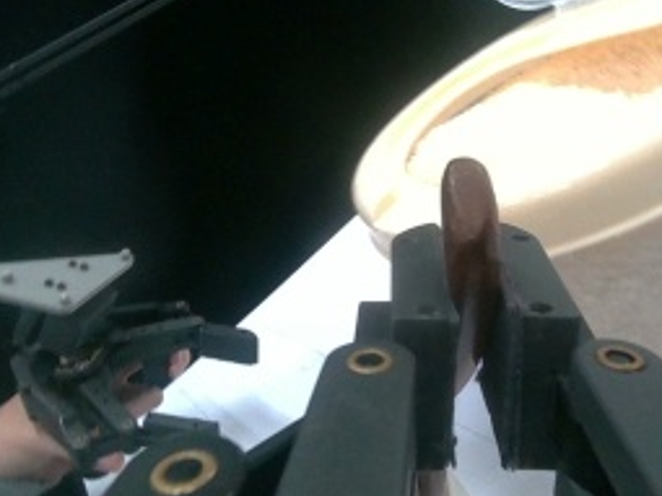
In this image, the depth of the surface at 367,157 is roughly 275 mm.
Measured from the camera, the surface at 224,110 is 1230 mm away.
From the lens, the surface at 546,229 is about 159 mm away.
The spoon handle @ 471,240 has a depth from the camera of 87 mm.
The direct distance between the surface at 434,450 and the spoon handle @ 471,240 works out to 32 mm.
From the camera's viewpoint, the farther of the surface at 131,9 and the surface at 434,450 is the surface at 131,9.
